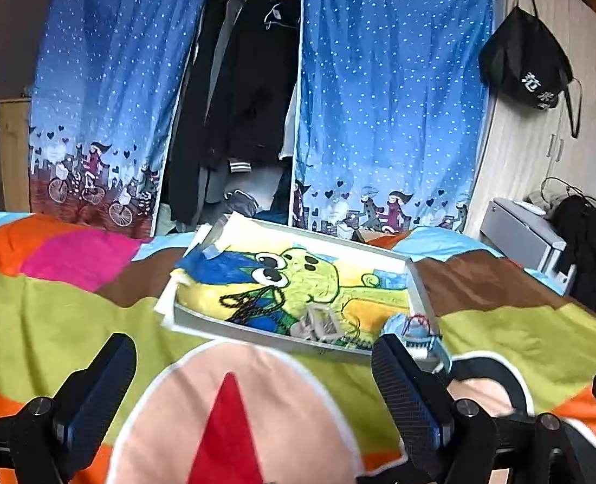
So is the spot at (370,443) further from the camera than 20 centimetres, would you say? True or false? true
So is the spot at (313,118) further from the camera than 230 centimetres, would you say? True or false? false
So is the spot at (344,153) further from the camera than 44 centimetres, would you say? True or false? true
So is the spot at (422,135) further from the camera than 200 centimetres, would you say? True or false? false
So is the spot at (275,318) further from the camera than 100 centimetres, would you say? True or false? false
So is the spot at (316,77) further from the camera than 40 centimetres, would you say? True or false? true
